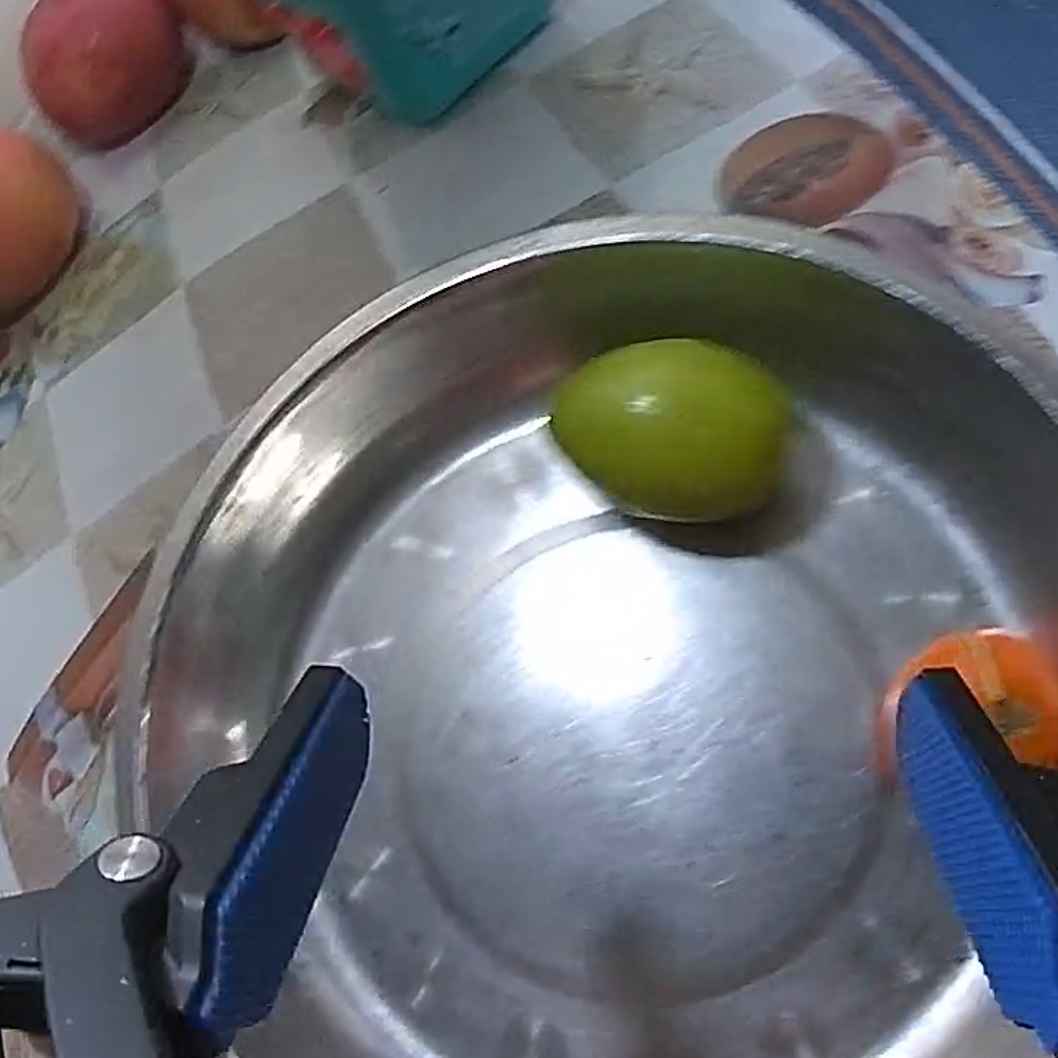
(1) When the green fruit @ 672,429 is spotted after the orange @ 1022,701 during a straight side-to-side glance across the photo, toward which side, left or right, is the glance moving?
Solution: left
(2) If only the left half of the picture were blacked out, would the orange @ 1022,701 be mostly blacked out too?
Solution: no
